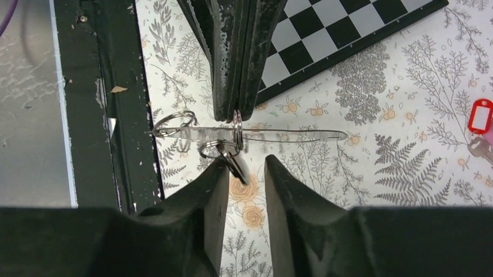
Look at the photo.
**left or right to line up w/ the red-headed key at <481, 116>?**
right

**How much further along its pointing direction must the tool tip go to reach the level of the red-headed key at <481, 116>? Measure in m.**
0.16m

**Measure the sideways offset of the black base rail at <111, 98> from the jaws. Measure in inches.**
8in to the left

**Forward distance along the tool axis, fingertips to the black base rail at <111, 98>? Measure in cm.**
20cm

